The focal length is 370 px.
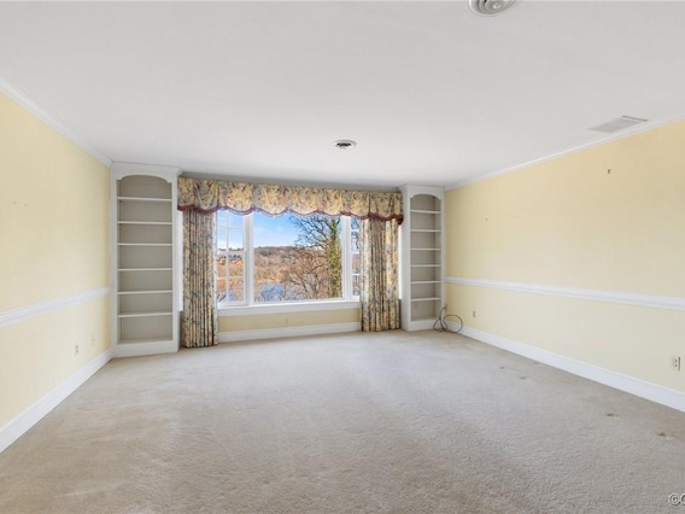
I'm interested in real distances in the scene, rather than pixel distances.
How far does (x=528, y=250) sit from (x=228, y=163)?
3922 millimetres

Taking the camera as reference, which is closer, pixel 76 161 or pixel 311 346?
pixel 76 161

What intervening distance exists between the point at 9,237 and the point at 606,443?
435 cm

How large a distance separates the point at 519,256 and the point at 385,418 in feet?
9.64

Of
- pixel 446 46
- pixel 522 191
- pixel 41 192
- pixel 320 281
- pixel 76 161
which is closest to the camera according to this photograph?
pixel 446 46

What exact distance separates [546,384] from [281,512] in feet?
9.42

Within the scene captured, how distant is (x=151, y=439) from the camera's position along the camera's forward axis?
8.77 feet

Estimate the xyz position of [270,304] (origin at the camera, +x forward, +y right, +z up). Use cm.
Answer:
(577, -110, -73)

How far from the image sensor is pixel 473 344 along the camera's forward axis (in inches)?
203

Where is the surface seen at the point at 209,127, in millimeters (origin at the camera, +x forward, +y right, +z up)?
(3411, -1200, 1173)

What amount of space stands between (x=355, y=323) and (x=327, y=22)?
4.84 metres

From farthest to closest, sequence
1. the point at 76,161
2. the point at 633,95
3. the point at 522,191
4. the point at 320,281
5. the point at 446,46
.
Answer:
the point at 320,281, the point at 522,191, the point at 76,161, the point at 633,95, the point at 446,46

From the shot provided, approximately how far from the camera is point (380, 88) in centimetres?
257

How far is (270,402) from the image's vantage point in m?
3.27

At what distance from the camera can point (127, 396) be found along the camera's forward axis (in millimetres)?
3482

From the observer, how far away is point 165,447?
8.43ft

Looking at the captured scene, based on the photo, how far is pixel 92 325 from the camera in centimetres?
417

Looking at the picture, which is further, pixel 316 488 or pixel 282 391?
pixel 282 391

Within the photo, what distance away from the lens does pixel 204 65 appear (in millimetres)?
2324

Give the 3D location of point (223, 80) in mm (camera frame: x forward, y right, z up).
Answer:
(2503, -786, 1175)

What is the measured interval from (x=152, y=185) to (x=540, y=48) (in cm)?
477

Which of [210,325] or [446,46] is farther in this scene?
[210,325]

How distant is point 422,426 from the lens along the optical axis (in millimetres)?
2758
